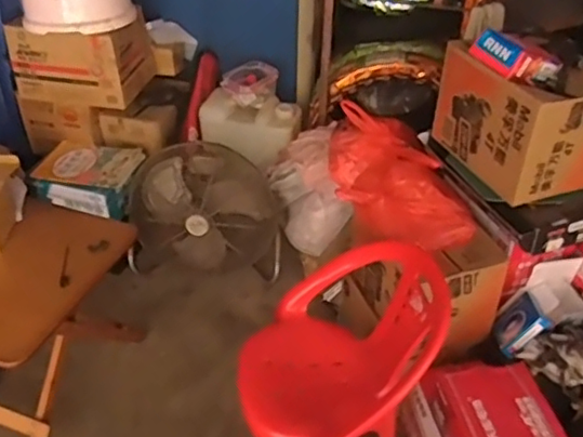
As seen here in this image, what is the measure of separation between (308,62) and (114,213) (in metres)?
0.946

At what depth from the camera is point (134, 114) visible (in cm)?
229.4

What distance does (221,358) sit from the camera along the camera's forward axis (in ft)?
6.640

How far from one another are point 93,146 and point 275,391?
1.263 metres

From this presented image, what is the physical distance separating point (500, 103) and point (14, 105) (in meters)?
1.661

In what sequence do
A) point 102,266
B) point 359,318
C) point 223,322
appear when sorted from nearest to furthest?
1. point 102,266
2. point 359,318
3. point 223,322

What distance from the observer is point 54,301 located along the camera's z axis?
140.4 centimetres

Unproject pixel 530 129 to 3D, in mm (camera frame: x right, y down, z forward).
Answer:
(530, -198, 1385)

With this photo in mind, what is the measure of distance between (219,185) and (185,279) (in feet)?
1.205

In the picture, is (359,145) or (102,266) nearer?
(102,266)

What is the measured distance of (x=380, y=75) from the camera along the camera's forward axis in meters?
2.126

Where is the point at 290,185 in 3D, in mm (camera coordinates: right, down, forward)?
(-4, -110, 2087)

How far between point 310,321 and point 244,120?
952mm

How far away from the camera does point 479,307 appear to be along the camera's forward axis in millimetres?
1555

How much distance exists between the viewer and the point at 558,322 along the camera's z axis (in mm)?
1679

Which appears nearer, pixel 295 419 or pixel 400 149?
pixel 295 419

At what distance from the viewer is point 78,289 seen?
4.762 ft

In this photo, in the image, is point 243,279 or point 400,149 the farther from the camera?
point 243,279

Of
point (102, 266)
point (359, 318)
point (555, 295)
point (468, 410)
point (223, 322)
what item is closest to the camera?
point (468, 410)

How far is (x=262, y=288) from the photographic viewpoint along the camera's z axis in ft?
7.130

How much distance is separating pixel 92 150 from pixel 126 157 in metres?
0.133

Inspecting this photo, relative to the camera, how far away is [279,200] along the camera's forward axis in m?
2.128

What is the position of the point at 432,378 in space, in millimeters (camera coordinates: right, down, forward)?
(355, 402, 1574)
